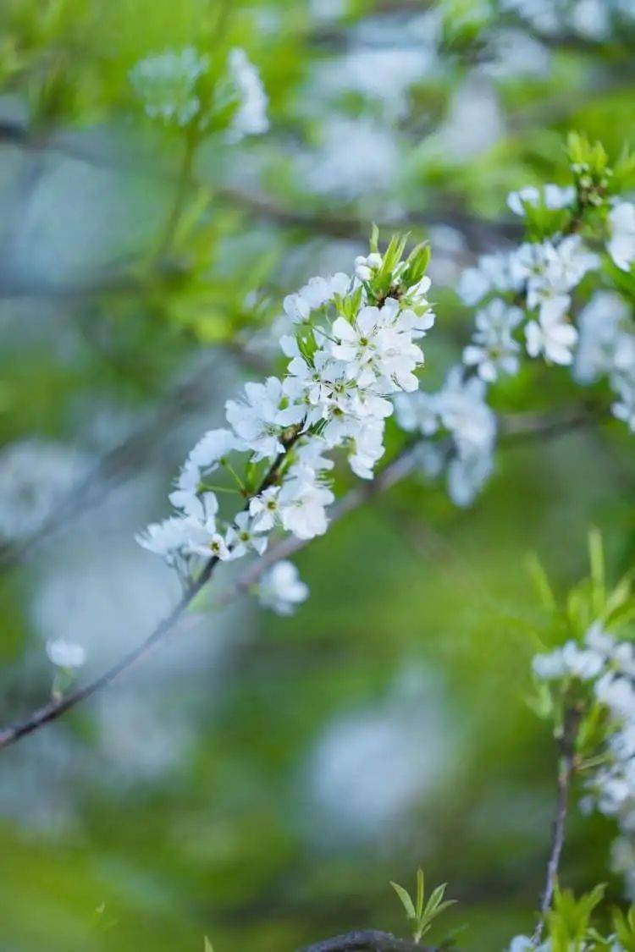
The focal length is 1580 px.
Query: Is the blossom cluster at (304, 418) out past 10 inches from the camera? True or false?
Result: True
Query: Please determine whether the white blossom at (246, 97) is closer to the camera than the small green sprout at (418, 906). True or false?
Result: False
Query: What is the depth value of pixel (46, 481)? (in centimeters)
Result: 82.3 centimeters
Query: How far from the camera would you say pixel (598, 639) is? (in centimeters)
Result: 61.3 centimeters
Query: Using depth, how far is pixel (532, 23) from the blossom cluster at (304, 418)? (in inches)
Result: 15.3 inches
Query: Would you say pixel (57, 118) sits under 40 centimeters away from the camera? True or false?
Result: False
